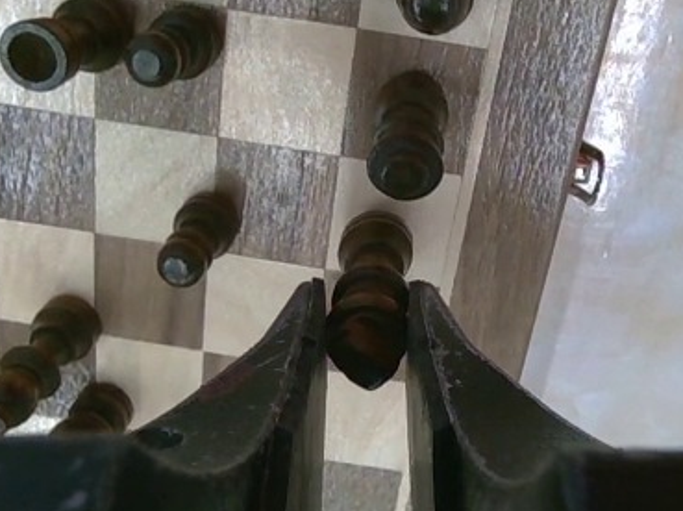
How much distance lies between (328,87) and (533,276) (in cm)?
7.0

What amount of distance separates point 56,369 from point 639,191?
157 millimetres

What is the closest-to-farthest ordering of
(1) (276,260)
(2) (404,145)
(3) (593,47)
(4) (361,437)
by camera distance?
(2) (404,145) → (3) (593,47) → (1) (276,260) → (4) (361,437)

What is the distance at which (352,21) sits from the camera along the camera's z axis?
0.523ft

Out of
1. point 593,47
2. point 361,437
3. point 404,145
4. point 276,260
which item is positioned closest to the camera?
point 404,145

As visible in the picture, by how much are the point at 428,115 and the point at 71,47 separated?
0.071 meters

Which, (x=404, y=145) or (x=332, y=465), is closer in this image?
(x=404, y=145)

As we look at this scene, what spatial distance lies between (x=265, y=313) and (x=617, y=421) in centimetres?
11.8

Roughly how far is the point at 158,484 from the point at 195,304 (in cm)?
16.1

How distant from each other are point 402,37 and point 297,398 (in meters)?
0.098

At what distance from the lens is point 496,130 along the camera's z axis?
16.7 centimetres

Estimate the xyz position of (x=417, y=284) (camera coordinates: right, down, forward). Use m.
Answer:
(0.015, 0.005, 0.141)

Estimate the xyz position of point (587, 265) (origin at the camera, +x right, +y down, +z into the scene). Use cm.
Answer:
(7.1, 0.3, 20.5)

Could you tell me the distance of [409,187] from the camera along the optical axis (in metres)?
0.127

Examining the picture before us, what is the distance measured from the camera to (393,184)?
0.127 m

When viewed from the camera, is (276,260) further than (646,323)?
No

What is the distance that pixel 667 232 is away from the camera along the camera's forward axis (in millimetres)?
198

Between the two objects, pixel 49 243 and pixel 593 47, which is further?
pixel 49 243

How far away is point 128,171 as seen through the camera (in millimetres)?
182

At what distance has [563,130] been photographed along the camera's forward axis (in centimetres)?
16.5

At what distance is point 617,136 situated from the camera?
0.188 metres

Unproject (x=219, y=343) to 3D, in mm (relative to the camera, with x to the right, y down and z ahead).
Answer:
(-33, 24, 201)

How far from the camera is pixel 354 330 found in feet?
0.437
